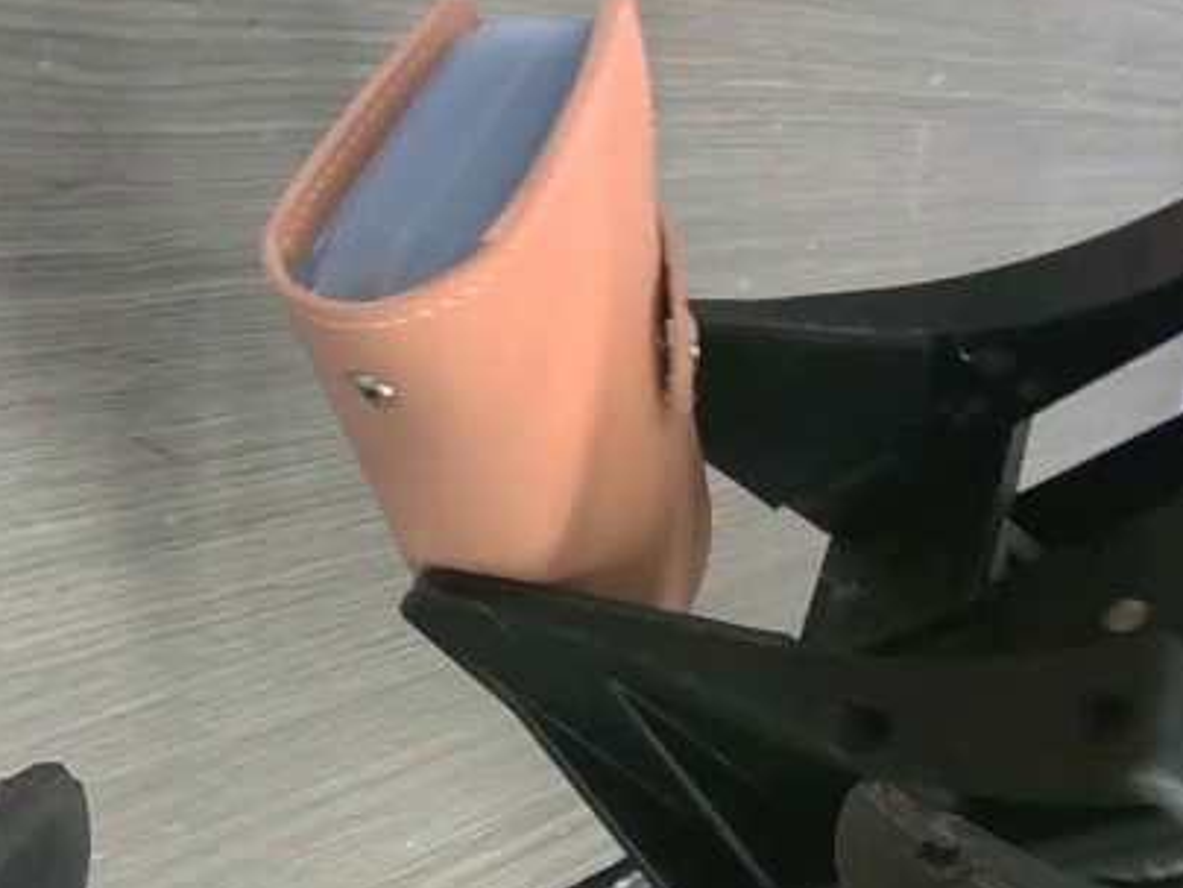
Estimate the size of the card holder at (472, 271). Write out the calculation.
Physical size ≈ 8.8 cm
Edges: (430, 14), (524, 577)
Size in pixels = √((524 - 430)² + (577 - 14)²) = 571 px
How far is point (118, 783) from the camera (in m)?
0.326
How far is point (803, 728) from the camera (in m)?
0.182
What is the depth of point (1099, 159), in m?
0.642
